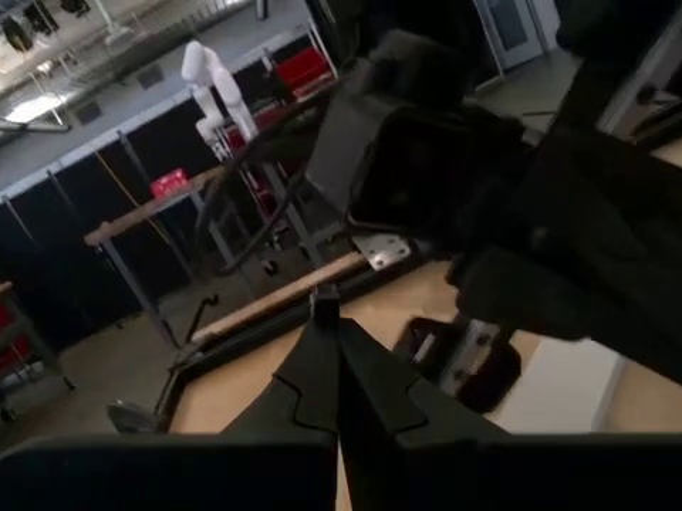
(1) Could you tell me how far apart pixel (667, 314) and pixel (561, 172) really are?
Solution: 4.8 cm
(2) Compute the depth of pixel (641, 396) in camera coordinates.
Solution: 26.6 cm
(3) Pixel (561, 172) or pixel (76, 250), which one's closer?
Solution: Pixel (561, 172)
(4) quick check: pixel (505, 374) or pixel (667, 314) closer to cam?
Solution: Pixel (667, 314)
